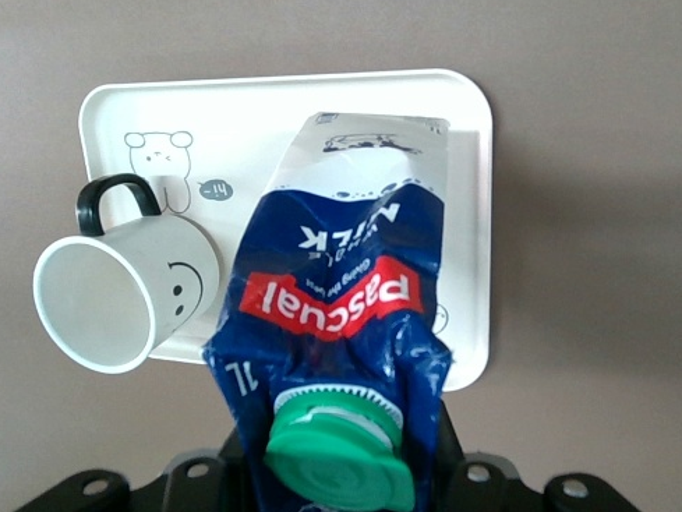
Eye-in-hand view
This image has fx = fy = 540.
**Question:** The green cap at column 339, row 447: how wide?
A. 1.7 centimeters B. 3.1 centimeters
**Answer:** B

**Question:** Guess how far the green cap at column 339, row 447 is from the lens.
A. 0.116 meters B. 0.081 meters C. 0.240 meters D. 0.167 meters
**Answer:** A

